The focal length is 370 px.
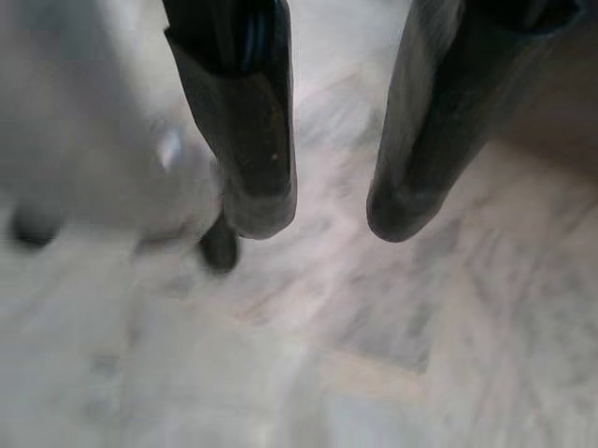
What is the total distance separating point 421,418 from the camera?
60.6cm

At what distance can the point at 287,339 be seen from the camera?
1.947ft

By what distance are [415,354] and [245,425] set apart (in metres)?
0.298

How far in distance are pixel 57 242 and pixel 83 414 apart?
0.862 ft

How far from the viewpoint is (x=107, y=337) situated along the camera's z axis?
0.560 meters

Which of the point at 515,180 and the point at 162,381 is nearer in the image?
the point at 162,381

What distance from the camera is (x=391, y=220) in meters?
0.091

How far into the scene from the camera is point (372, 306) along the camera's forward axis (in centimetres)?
62.0

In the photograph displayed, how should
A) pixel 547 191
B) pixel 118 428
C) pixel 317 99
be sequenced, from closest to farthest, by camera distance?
pixel 118 428
pixel 317 99
pixel 547 191

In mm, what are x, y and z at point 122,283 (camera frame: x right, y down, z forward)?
(-279, 88, 573)

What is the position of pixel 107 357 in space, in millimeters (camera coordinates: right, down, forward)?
(-294, 199, 556)

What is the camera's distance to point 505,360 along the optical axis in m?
0.642

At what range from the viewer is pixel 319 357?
0.596m

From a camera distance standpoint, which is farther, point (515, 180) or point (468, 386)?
point (515, 180)

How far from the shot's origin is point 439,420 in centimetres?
61.0

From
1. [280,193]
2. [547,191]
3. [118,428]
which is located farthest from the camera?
[547,191]

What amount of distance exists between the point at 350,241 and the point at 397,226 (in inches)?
21.37

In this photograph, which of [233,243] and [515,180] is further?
[515,180]

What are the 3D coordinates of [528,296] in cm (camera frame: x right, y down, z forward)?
(41.7, 12.8, 67.4)

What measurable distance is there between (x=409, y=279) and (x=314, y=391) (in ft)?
0.801

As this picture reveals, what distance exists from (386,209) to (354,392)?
1.900ft

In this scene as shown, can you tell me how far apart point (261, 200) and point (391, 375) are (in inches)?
23.85

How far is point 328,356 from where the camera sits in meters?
0.598
